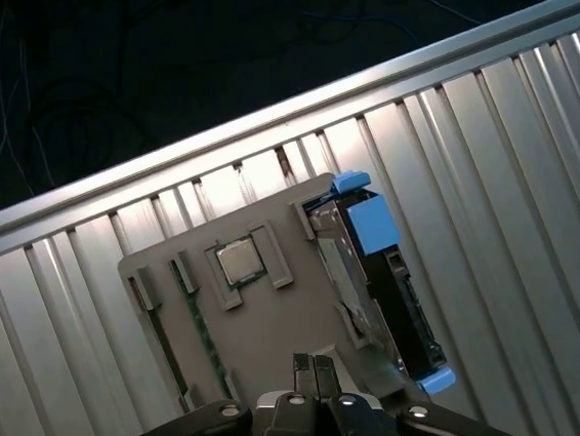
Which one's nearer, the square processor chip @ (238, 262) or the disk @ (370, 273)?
disk
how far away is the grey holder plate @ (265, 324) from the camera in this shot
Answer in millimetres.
352
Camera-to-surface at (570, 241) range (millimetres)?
377
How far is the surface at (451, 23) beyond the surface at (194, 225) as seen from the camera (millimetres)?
877
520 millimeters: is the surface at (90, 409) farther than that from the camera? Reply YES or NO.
NO
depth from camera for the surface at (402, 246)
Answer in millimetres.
370
